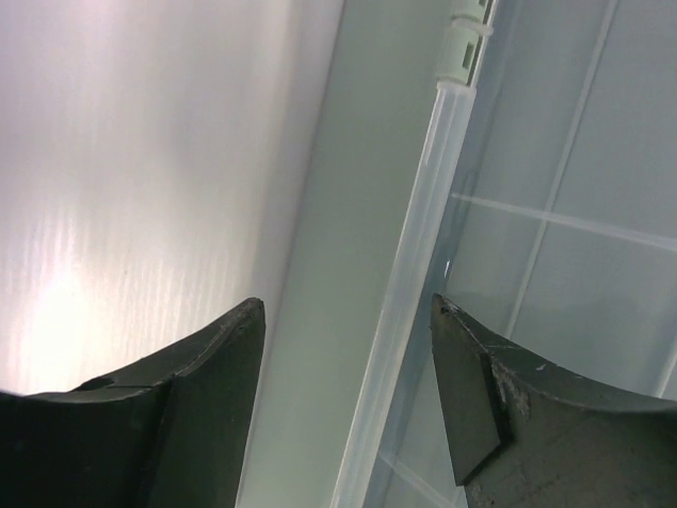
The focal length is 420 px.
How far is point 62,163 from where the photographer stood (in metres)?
0.169

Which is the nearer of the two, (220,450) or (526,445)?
(526,445)

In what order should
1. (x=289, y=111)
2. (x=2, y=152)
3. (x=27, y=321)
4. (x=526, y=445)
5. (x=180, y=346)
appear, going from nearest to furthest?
1. (x=526, y=445)
2. (x=180, y=346)
3. (x=2, y=152)
4. (x=27, y=321)
5. (x=289, y=111)

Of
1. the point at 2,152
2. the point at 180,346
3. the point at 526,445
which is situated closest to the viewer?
the point at 526,445

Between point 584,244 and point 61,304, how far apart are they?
207 millimetres

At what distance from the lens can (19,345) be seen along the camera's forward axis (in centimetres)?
17.8

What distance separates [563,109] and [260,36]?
0.471 feet

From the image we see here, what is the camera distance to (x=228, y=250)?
0.224 m

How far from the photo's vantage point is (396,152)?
0.556ft

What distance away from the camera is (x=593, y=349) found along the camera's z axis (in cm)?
12.4

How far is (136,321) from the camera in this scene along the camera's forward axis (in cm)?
20.6

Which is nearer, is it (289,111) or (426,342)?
(426,342)

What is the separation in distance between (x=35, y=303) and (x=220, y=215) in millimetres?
89

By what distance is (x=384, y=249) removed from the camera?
0.171 meters

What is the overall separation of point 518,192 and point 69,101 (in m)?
0.174

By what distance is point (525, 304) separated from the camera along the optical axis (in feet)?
0.451

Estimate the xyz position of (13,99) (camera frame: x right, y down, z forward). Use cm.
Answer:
(-12.1, -5.7, 15.4)

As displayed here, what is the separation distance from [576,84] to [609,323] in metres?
0.075

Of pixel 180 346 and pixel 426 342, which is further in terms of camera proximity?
pixel 426 342

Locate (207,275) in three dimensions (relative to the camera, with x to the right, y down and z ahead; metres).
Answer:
(-0.069, 0.012, 0.221)

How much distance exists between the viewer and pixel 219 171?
209 mm

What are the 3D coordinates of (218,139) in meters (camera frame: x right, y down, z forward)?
(-0.059, -0.056, 0.204)

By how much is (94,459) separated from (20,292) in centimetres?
15.3
